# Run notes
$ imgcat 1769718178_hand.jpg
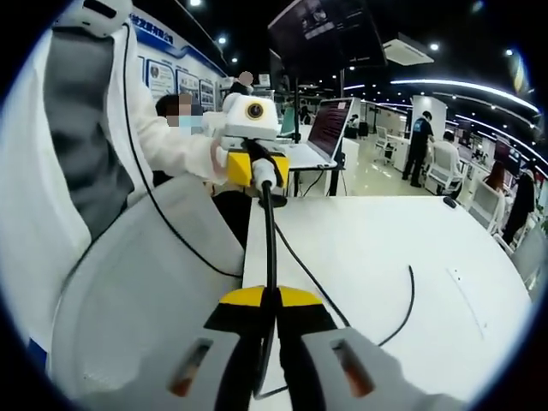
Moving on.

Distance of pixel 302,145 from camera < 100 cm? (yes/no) yes
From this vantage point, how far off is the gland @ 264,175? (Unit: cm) 14.2 cm
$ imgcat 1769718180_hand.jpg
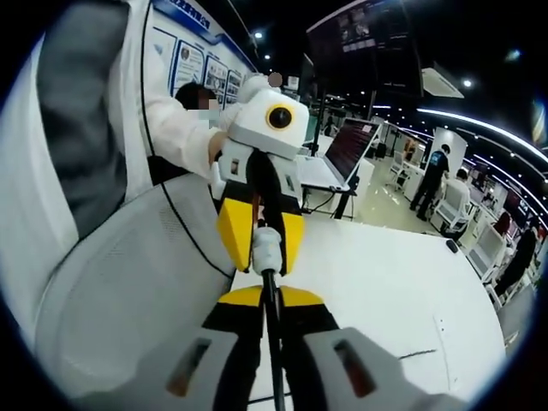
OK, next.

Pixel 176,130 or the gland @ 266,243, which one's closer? the gland @ 266,243
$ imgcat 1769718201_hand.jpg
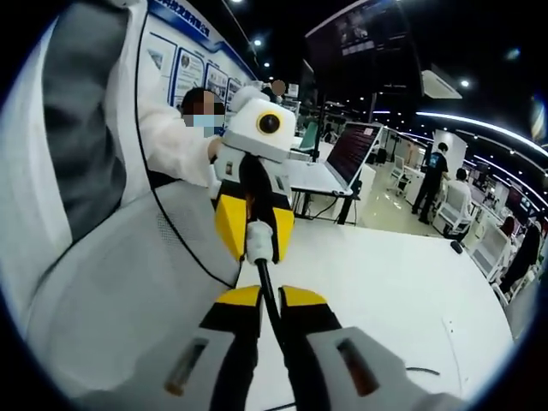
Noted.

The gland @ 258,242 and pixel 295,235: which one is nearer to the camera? the gland @ 258,242
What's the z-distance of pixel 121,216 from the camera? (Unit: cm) 16.8 cm
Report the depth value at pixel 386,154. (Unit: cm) 497.6 cm
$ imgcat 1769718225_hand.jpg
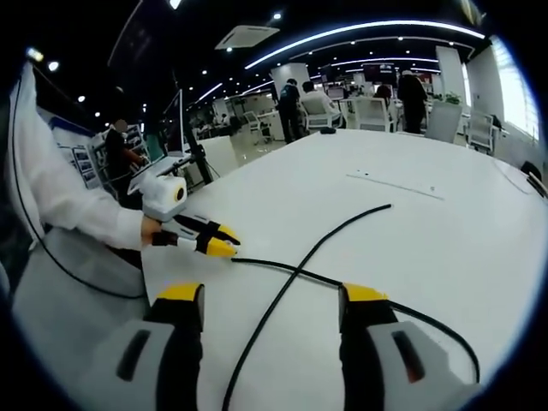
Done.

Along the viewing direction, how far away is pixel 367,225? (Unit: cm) 30.0 cm
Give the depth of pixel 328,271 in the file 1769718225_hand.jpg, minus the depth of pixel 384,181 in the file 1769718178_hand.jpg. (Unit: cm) -273.1 cm
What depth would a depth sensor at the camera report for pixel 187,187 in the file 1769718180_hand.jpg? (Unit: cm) 30.1 cm
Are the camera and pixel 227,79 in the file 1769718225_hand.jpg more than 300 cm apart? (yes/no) yes
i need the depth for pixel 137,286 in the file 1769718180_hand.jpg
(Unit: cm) 17.9 cm
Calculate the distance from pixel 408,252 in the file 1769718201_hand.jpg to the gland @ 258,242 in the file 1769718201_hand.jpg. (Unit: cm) 68.3 cm
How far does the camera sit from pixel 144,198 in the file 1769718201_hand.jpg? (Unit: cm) 20.7 cm
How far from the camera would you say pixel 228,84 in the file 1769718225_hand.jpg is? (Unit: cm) 497.9 cm
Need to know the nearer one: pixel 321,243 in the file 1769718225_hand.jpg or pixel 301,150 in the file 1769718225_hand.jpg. pixel 321,243 in the file 1769718225_hand.jpg
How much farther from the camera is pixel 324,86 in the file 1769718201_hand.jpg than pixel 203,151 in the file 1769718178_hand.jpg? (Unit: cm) 39.0 cm
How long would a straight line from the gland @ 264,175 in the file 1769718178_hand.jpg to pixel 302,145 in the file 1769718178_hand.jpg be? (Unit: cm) 75.0 cm
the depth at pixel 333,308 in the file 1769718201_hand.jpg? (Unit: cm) 33.2 cm
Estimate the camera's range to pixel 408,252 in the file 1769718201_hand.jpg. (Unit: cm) 53.5 cm
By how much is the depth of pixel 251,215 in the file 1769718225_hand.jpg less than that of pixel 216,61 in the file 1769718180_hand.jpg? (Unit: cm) 176.0 cm
